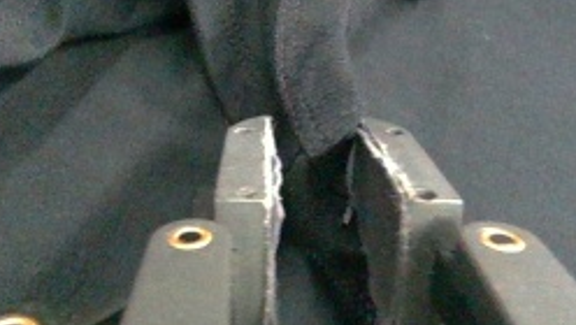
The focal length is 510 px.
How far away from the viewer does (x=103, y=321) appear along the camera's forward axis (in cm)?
6.4

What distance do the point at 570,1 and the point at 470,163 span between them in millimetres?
133

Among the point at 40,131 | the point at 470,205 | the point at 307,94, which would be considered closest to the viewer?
the point at 307,94

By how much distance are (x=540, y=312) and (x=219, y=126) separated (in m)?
0.10

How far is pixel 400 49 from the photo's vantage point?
0.19 m

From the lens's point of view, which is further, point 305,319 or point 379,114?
point 379,114

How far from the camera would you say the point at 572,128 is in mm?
202

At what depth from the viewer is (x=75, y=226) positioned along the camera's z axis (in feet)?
0.39

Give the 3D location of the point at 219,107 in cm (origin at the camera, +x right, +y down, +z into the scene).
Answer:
(-1.9, -1.6, 14.1)

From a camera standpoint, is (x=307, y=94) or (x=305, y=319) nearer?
(x=307, y=94)

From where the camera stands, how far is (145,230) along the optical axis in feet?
0.40

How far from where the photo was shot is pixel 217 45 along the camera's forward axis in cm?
11.3

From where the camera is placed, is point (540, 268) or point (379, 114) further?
point (379, 114)

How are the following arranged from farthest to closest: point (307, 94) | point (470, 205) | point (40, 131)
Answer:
1. point (470, 205)
2. point (40, 131)
3. point (307, 94)

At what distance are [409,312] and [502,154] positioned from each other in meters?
0.12

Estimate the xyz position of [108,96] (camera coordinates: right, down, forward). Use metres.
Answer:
(-0.049, -0.018, 0.135)

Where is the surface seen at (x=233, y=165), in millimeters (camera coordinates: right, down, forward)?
(-10, 0, 87)

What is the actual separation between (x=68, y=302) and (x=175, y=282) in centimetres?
5.1

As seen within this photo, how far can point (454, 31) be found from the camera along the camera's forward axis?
20.5cm

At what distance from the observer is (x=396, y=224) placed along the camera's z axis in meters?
0.08

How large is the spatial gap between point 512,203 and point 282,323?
94 millimetres

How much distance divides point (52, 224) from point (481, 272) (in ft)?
0.31

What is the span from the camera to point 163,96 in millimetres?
141
